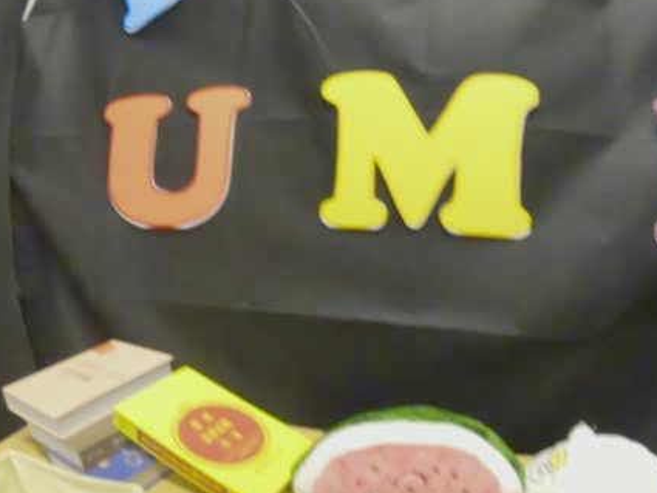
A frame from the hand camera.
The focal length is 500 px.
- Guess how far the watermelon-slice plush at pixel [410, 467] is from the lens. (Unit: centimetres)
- 53.1cm
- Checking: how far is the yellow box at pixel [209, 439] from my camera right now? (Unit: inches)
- 24.8in
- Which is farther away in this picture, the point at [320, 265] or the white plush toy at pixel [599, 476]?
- The point at [320, 265]
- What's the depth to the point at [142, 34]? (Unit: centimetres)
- 102.0cm
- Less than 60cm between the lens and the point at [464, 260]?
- No
